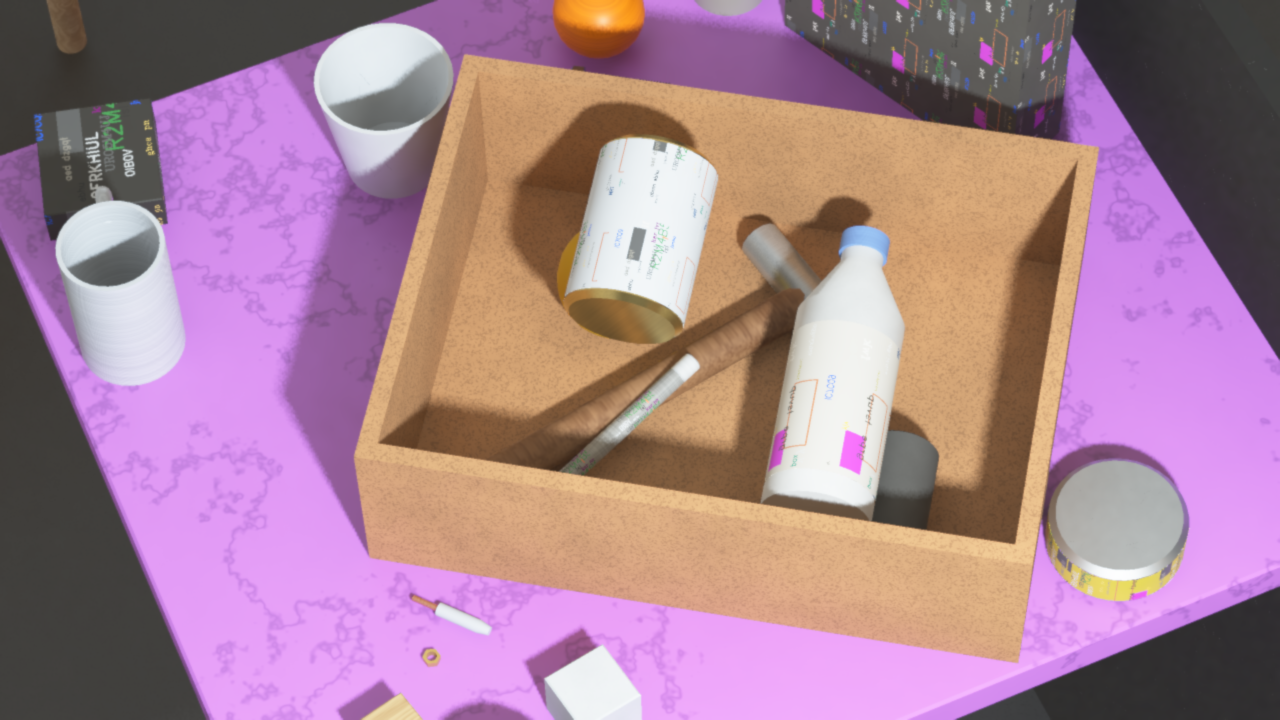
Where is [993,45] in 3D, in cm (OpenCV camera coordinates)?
(22.1, -19.6, 236.8)

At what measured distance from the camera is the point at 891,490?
7.485 ft

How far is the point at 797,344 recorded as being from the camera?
90.21 inches

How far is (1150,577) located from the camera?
227.2cm

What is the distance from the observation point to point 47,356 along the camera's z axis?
132.94 inches

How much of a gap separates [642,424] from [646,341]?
76 mm

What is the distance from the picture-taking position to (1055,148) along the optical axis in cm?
233.0

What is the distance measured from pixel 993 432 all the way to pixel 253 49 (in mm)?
1376

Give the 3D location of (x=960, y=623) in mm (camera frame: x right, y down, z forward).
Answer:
(190, 156, 2246)

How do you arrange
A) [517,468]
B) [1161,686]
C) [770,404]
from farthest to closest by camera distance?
1. [1161,686]
2. [770,404]
3. [517,468]

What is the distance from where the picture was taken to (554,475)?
7.252 ft

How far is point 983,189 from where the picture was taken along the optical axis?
7.780 ft

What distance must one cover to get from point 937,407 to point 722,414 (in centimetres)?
13.4

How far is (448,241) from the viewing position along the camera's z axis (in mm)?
2358

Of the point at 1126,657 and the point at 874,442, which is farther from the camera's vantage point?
the point at 1126,657

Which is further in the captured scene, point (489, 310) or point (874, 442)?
point (489, 310)

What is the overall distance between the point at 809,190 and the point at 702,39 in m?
0.17
